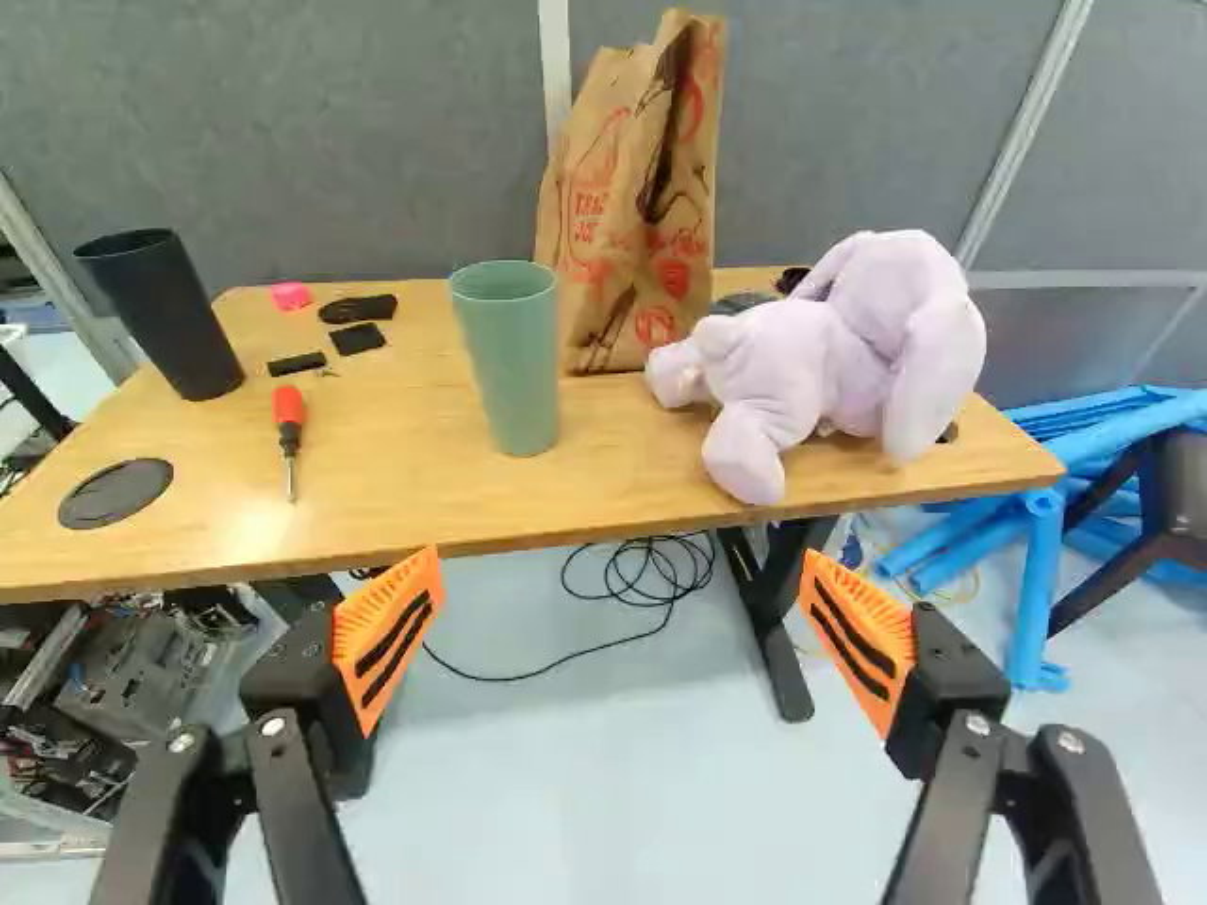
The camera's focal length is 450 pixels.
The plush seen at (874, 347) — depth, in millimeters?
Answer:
414 mm.
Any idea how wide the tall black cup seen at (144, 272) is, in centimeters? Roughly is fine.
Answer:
9 cm.
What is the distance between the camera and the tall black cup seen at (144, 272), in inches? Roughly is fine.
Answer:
17 in.
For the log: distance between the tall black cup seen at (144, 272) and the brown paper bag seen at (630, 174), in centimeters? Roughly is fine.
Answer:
49 cm.
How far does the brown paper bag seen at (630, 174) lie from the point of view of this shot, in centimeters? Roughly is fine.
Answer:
44 cm.
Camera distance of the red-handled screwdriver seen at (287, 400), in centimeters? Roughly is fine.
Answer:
49 cm.
